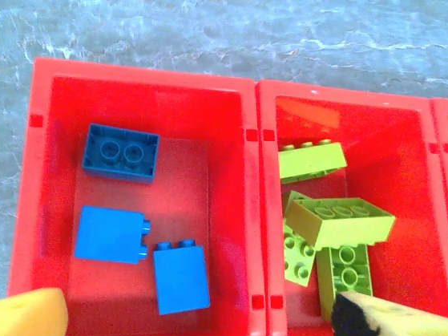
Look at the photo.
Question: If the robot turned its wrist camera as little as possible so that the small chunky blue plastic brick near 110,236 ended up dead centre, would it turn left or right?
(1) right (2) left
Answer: 2

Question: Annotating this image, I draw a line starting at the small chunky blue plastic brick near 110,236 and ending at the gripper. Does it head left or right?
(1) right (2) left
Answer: 1

